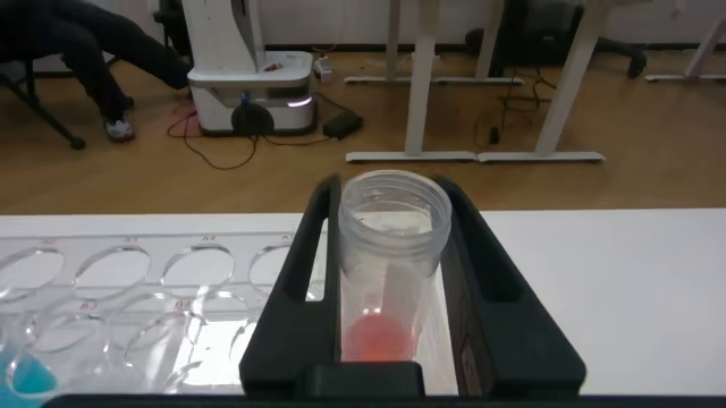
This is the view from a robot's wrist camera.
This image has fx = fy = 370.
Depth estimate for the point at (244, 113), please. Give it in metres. 1.719 m
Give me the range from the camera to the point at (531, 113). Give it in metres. 2.065 m
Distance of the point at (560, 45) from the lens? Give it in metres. 2.626 m
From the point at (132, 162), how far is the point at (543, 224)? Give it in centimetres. 180.1 cm
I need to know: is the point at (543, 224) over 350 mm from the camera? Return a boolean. false
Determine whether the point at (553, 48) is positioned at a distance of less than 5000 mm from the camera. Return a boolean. true
